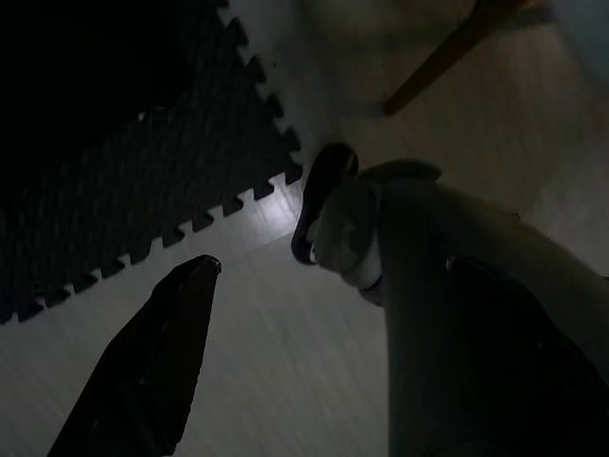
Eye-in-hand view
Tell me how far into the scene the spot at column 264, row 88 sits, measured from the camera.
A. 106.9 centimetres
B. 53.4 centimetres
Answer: B.
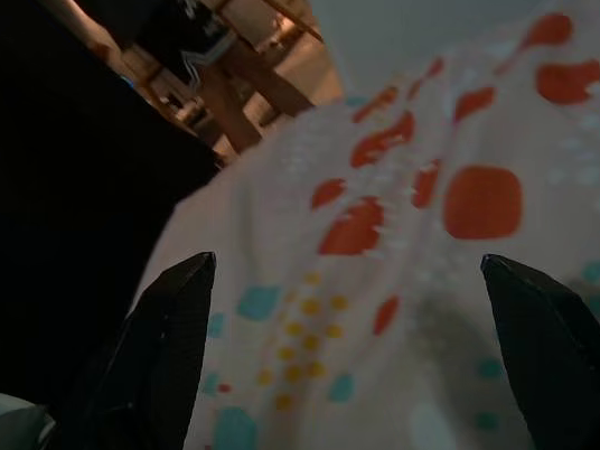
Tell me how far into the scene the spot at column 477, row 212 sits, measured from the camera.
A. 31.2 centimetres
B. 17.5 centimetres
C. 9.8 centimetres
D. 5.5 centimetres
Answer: B.
